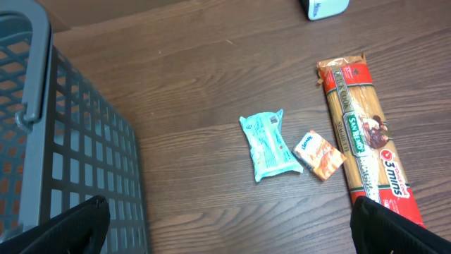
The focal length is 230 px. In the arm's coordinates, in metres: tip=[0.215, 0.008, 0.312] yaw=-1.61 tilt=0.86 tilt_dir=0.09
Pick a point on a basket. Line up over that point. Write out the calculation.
Basket: at (69, 149)
Where the gripper would land: (252, 218)
Error right in the picture ≈ -0.181 m
Error up in the picture ≈ 0.063 m
Picture right, in the arm's axes = (cos(yaw), sin(yaw)) = (cos(-1.61), sin(-1.61)) = (-0.039, -0.999)
Picture up, in the arm's axes = (-sin(yaw), cos(yaw)) = (0.999, -0.039)
Move = error right × picture right + error up × picture up = -0.181 × (-0.039, -0.999) + 0.063 × (0.999, -0.039) = (0.070, 0.178) m
Target = tip + move = (0.215, 0.008) + (0.070, 0.178) = (0.285, 0.186) m
Distance to move = √(0.070² + 0.178²) = 0.191 m
Lined up before the move (within 0.02 m)? 0.191 ≥ 0.02, so no
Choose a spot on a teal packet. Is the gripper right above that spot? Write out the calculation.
Teal packet: at (275, 161)
Where the gripper would land: (252, 218)
Error right in the picture ≈ 0.042 m
Error up in the picture ≈ 0.092 m
Picture right, in the arm's axes = (cos(yaw), sin(yaw)) = (cos(-1.61), sin(-1.61)) = (-0.039, -0.999)
Picture up, in the arm's axes = (-sin(yaw), cos(yaw)) = (0.999, -0.039)
Move = error right × picture right + error up × picture up = 0.042 × (-0.039, -0.999) + 0.092 × (0.999, -0.039) = (0.090, -0.046) m
Target = tip + move = (0.215, 0.008) + (0.090, -0.046) = (0.305, -0.038) m
Distance to move = √(0.090² + (-0.046)²) = 0.101 m
Lined up (within 0.02 m)? 0.101 ≥ 0.02, so no
